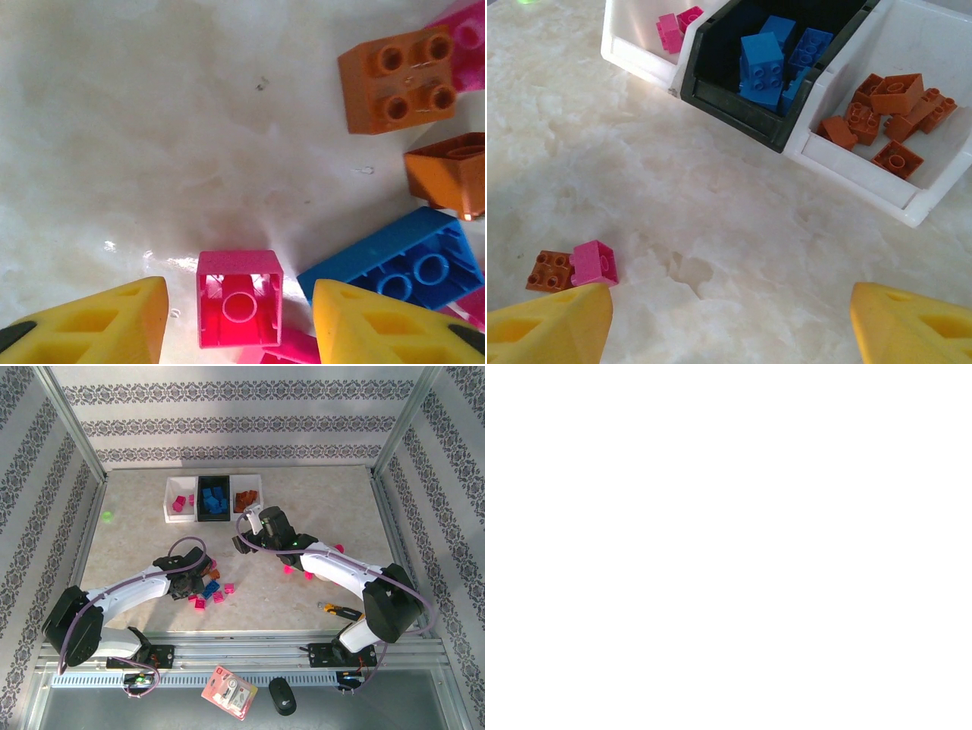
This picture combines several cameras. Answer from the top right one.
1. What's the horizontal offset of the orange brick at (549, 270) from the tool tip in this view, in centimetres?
left by 14.4
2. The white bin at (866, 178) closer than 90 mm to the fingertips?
Nope
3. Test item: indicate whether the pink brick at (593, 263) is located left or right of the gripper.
left
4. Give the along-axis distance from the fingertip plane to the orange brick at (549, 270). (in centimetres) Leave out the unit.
11.5
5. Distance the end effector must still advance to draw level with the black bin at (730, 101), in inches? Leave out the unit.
8.5
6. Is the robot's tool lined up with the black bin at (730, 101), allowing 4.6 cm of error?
Yep
